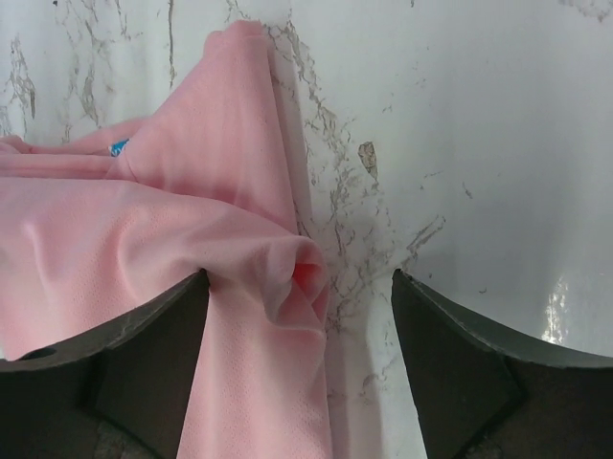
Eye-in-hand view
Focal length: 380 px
Prompt: Relative to my fingertips, how far to the side is the cloth @ [102, 231]?
Response: Left 0.086 meters.

Prompt: Along the approach direction, how far must the gripper still advance to reach the cloth @ [102, 231]?
Response: 0.025 meters.

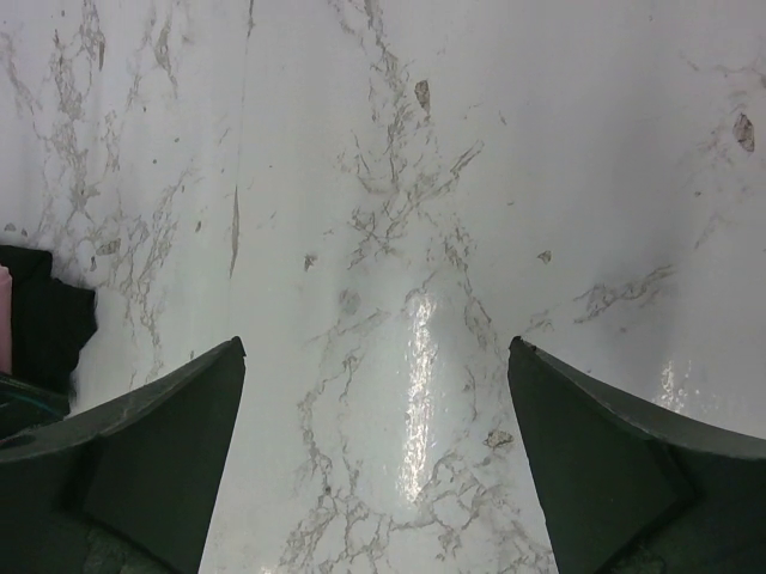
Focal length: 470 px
Prompt: Relative to my fingertips, how far to the side is the cloth @ [52, 311]?
Response: Left 0.231 meters.

Prompt: Along the approach direction, how far must the gripper still advance to reach the cloth @ [52, 311]?
Response: 0.122 meters.

